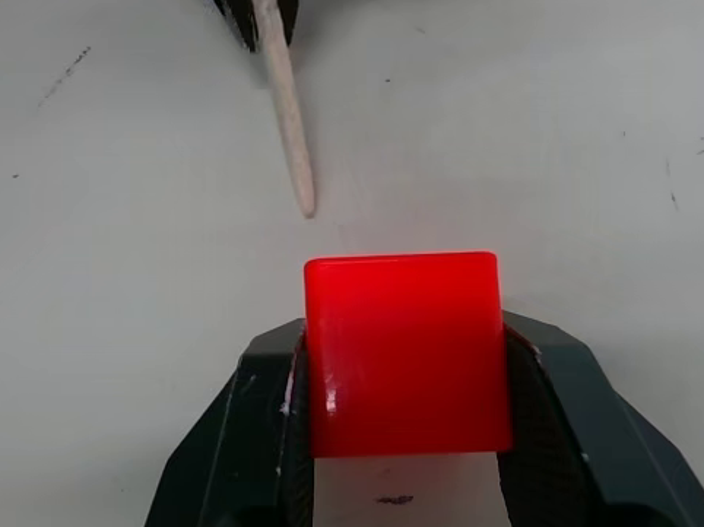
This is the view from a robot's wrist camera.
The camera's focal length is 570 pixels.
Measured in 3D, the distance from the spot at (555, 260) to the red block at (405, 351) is 4.6 centimetres.
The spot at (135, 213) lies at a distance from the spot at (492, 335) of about 7.5 centimetres.
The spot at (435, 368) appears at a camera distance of 8.0 centimetres.
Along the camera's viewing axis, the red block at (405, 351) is 8.1 centimetres out.
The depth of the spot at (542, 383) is 7.0 centimetres.
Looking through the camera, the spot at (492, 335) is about 8.1 centimetres away.
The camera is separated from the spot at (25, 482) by 9.8 centimetres.
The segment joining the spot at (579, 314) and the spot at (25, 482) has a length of 10.5 centimetres.
